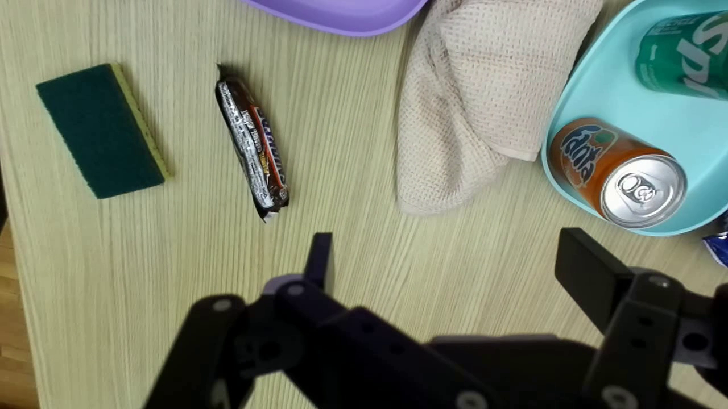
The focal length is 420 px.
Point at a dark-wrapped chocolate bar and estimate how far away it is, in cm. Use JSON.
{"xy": [253, 150], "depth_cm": 36.1}
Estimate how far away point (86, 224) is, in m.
0.419
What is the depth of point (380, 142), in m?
0.377
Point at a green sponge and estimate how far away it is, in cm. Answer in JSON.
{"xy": [106, 131], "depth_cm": 36.2}
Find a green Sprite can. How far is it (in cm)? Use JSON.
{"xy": [688, 57], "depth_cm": 27.4}
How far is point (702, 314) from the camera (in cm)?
10.8
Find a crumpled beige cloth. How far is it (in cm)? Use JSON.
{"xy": [483, 97], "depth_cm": 29.4}
